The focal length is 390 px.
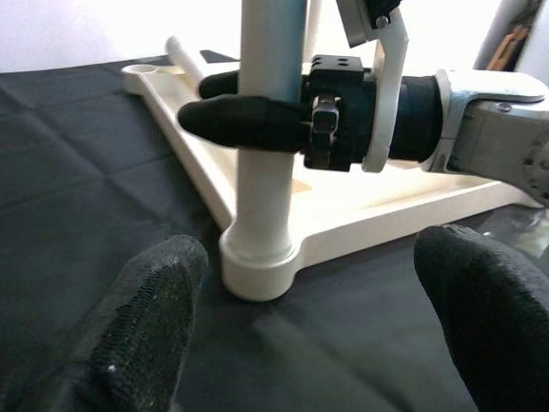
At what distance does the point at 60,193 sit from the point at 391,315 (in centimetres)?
33.1

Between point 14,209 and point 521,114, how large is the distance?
40.5 cm

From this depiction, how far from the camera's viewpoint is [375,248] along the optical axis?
34.6cm

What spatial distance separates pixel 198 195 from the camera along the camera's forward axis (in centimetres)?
38.8

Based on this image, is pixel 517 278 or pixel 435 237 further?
pixel 435 237

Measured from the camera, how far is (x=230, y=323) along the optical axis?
0.267m

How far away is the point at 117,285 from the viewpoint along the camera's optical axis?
0.248 feet

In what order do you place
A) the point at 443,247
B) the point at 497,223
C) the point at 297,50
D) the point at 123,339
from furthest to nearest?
1. the point at 497,223
2. the point at 297,50
3. the point at 443,247
4. the point at 123,339

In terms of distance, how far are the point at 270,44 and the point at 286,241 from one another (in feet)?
0.421

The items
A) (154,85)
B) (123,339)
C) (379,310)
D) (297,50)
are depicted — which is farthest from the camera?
(154,85)

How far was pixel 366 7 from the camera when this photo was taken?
0.544ft

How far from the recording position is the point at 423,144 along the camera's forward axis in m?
0.208

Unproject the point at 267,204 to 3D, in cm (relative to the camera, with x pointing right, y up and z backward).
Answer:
(-0.4, 0.1, -23.3)

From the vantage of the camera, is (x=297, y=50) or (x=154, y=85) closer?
(x=297, y=50)

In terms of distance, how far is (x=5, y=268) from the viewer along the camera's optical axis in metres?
0.298

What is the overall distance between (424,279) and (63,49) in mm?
812

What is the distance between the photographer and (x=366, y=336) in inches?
10.48

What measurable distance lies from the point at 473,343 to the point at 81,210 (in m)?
0.367

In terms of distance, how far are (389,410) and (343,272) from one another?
0.115 metres

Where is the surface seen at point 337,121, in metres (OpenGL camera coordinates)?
(0.031, 0.042, -0.188)

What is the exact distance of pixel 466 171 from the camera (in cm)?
21.3

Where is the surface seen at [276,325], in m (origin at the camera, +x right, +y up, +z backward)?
(0.001, -0.083, -0.267)
